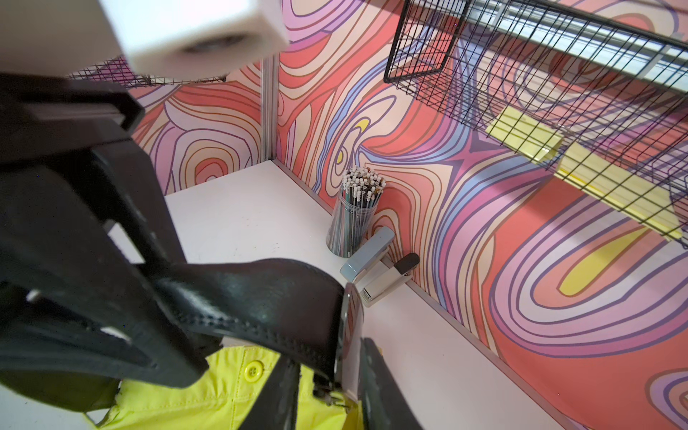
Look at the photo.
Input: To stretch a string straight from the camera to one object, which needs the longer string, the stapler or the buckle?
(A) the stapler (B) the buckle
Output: A
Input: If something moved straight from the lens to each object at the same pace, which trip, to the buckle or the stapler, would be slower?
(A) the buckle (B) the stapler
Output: B
